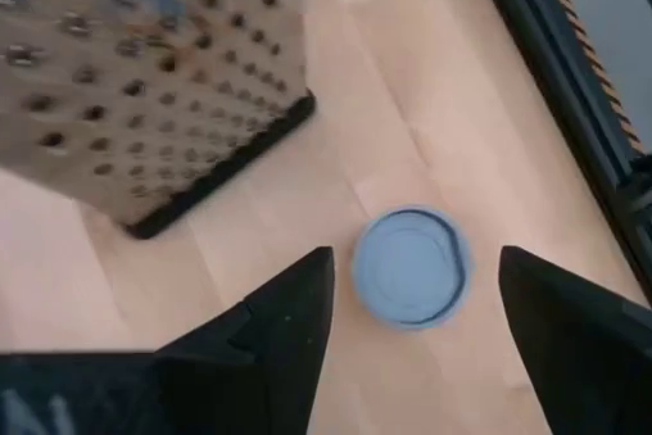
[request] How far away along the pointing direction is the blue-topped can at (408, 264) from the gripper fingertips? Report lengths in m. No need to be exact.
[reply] 0.11 m
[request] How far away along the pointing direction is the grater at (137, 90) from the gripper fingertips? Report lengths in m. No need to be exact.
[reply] 0.04 m
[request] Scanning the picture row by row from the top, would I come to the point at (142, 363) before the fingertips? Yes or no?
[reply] No
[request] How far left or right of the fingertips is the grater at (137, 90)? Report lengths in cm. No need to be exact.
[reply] Left 9 cm
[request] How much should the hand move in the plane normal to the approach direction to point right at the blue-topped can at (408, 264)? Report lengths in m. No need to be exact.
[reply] Right 0.01 m, down 0.06 m
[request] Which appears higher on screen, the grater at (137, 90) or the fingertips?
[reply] The grater at (137, 90)
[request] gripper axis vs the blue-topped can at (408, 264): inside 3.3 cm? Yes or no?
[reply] No
